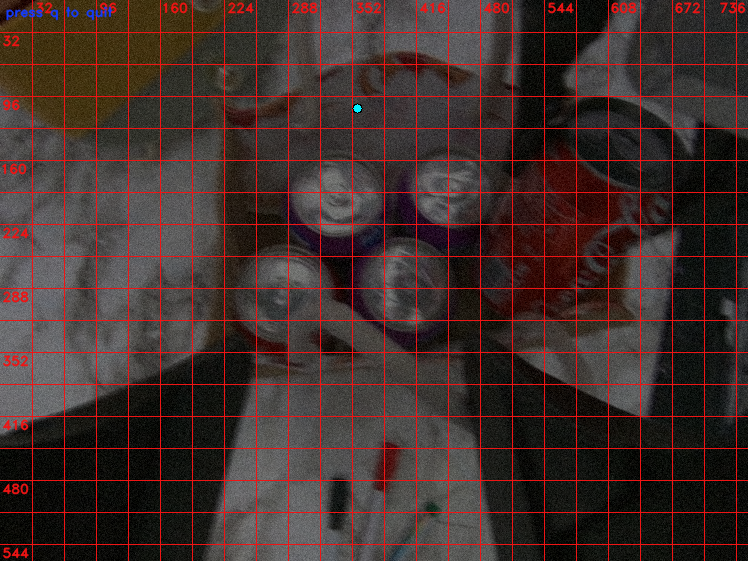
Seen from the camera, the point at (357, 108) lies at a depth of 28.3 cm.
